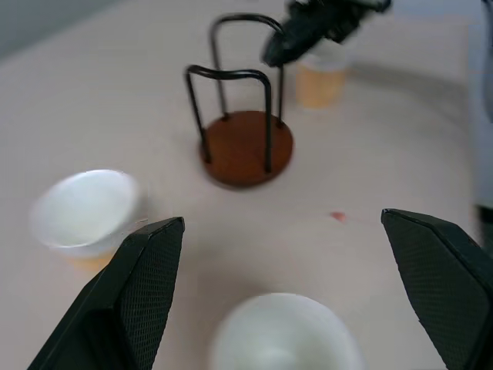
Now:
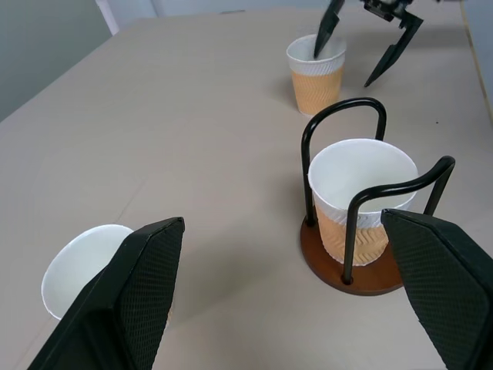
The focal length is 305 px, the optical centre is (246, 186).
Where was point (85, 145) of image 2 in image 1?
[86, 101]
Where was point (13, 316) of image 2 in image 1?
out of view
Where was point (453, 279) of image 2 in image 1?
on the gripper
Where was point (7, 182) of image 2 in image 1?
[1, 123]
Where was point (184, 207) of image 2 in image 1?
[177, 175]
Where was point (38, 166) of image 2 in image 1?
[35, 113]
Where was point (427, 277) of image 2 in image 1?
on the gripper
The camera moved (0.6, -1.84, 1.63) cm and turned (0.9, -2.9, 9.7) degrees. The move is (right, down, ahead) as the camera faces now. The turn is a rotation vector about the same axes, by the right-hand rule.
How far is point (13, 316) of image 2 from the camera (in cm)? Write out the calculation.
In image 1: out of view, so can't triangulate
Depth: about 29.3 cm
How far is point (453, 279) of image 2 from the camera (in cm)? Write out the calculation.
In image 1: it moves with the camera, so can't triangulate
Depth: about 6.8 cm
